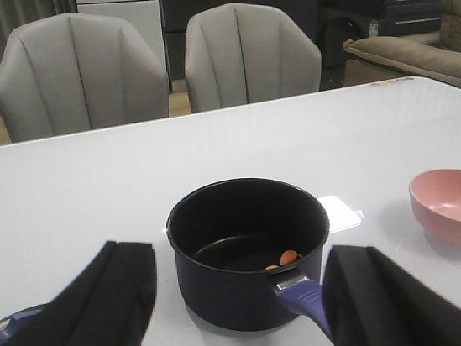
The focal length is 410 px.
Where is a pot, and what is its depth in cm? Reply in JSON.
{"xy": [239, 303], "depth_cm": 38.4}
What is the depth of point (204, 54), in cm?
124.0
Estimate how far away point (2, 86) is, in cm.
103.2
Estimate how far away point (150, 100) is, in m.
1.202
